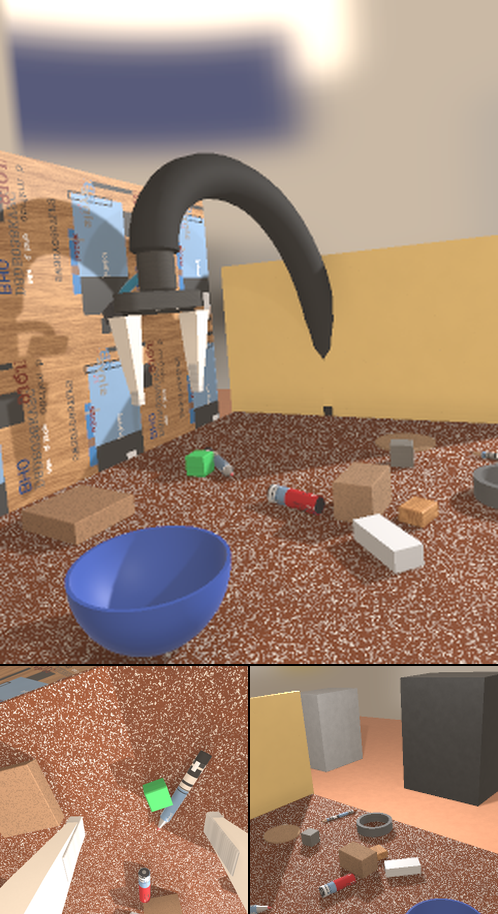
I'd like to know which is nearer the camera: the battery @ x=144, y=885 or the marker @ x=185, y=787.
the marker
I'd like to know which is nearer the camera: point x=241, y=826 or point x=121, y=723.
point x=121, y=723
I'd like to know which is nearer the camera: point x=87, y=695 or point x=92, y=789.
point x=87, y=695
